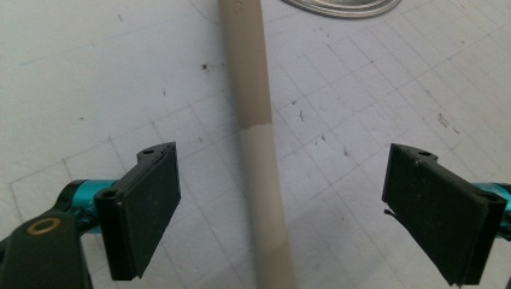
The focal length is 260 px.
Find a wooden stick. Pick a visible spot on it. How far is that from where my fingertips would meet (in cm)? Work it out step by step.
Where the fingertips would meet: at (278, 161), depth ≈ 11.4 cm
Wooden stick: at (257, 149), depth ≈ 13.0 cm
Ahead = object depth − fingertip depth = 13.0 − 11.4 = 1.6 cm
Right of the fingertips ≈ -0.9 cm
Down from the fingertips ≈ -0.5 cm
Straight-line distance = √(ahead² + right² + down²) = √(1.6² + (-0.9)² + (-0.5)²) = 1.9 cm
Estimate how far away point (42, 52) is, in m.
0.131
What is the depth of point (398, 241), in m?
0.124
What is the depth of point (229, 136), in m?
0.131
